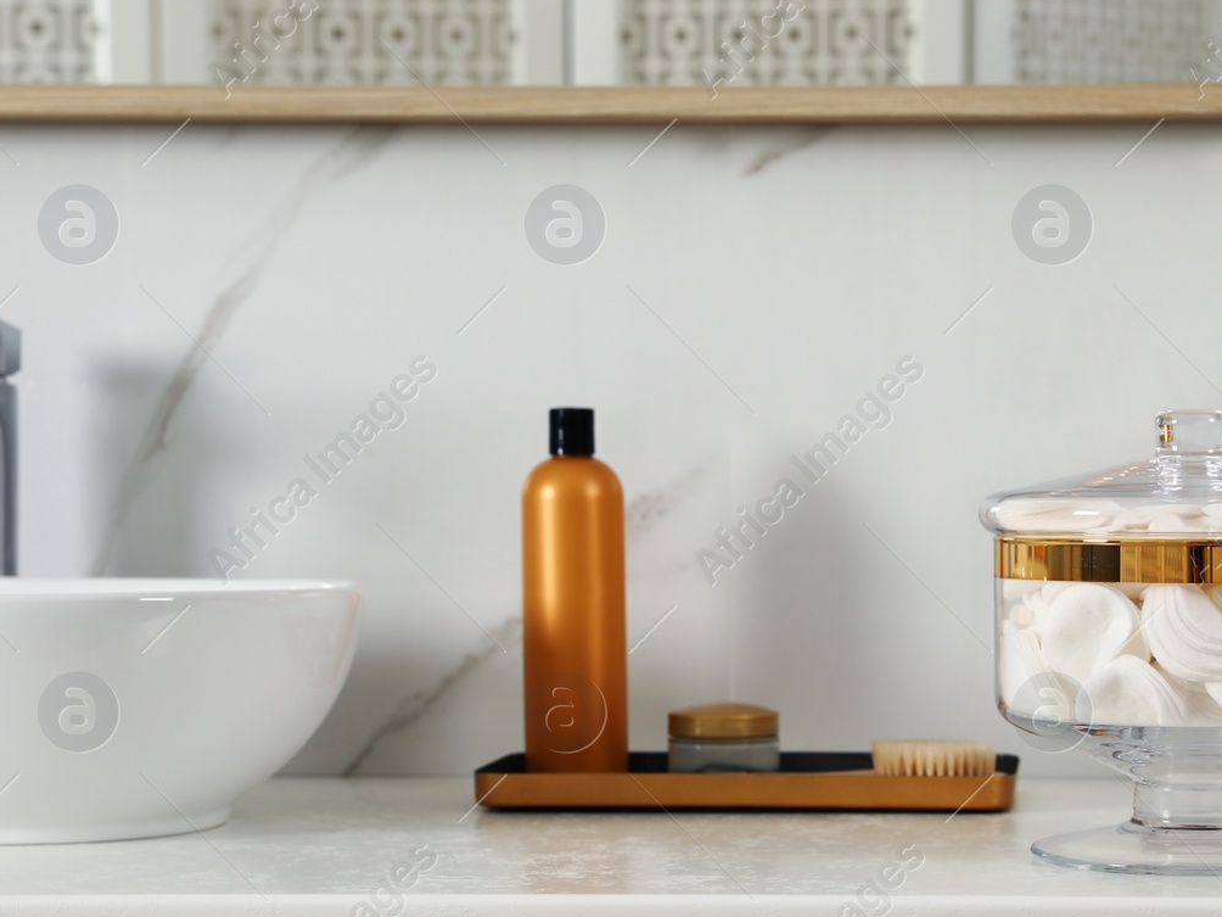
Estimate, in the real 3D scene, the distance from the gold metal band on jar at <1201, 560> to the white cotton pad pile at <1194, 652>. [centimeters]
Just about 4.0 centimeters.
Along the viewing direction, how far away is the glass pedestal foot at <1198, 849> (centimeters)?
It's 98.7 centimeters away.
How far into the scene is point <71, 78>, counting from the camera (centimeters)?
It's roughly 128.5 centimeters from the lens.
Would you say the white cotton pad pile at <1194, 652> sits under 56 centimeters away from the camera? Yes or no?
no
